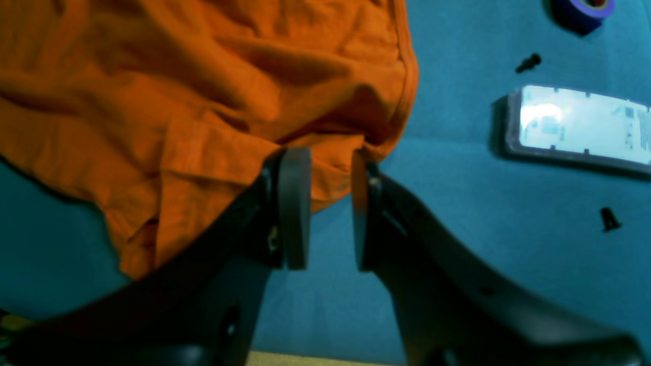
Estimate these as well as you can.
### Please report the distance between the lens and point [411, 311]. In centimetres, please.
7.5 centimeters from the camera.

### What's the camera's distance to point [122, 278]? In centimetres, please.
Close to 19.8 centimeters.

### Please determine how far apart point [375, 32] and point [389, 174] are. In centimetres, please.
Around 10.6 centimeters.

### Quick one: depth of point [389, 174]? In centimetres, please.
21.1 centimeters or so.

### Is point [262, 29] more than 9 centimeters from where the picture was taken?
yes

